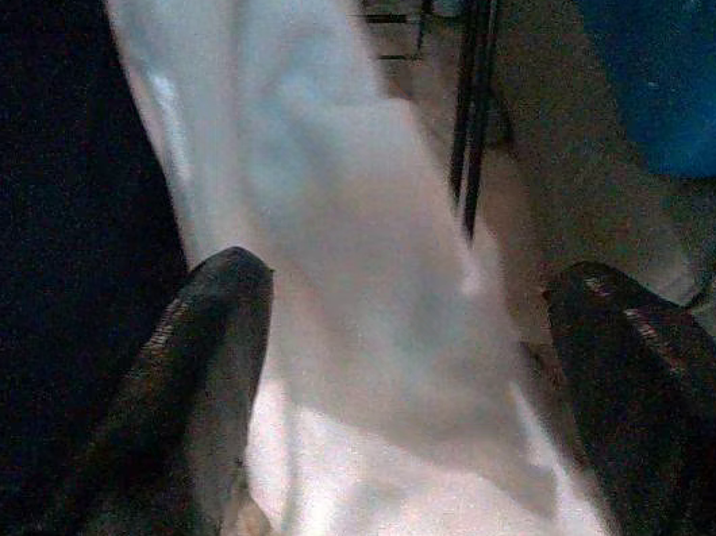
### I'd like the distance from the camera to pixel (242, 408).
(1) 3.8 cm
(2) 8.1 cm
(3) 1.8 cm
(2) 8.1 cm

### Tell me how far into the scene pixel (674, 228) sits, measured from the camera.
(1) 5.9 cm
(2) 46.6 cm
(3) 11.7 cm
(4) 23.3 cm
(2) 46.6 cm

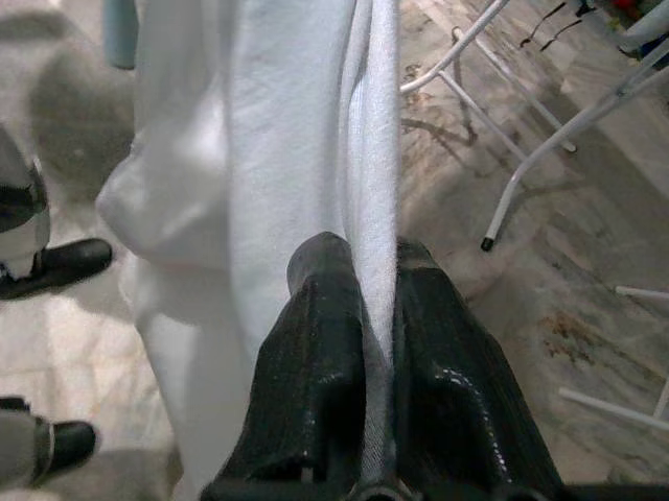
### I'd like the distance from the camera to pixel (419, 475).
(1) 2.8 cm
(2) 13.0 cm
(3) 6.1 cm
(3) 6.1 cm

### Tell me how far into the scene pixel (494, 302) sits, measured from the camera.
(1) 99.2 cm
(2) 158.6 cm
(1) 99.2 cm

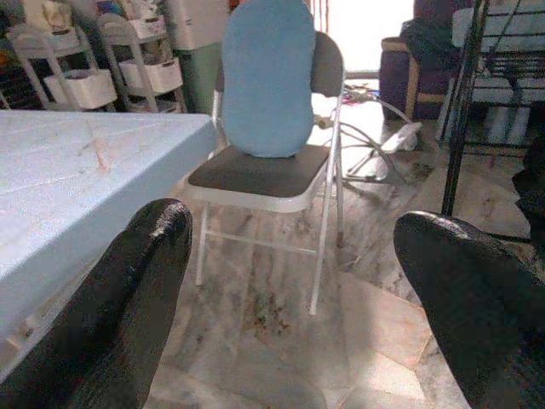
### I'd like the distance from the camera to pixel (231, 70).
(1) 160.8 cm
(2) 101.4 cm
(2) 101.4 cm

### Tell me how far into the scene pixel (0, 333) sits, measured from the camera.
(1) 24.7 cm
(2) 11.9 cm
(1) 24.7 cm

